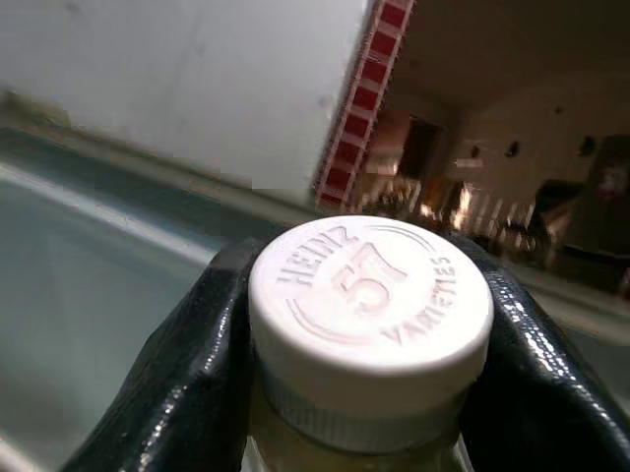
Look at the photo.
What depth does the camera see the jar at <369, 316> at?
approx. 5.9 centimeters
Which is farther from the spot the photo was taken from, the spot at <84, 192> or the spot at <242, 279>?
the spot at <84, 192>
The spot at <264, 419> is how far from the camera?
approx. 6.8 centimeters
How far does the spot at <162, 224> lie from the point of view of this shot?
approx. 22.3 centimeters
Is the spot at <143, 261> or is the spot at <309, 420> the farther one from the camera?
the spot at <143, 261>
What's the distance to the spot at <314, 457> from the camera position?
approx. 6.3 centimeters
